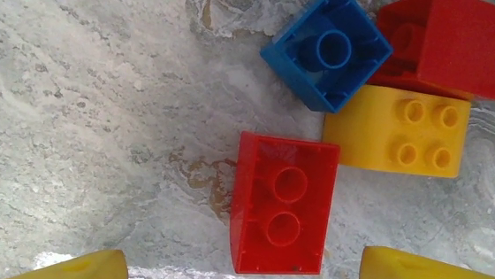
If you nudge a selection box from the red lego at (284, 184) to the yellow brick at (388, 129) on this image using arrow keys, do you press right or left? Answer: right
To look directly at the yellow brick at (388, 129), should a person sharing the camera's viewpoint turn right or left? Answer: right
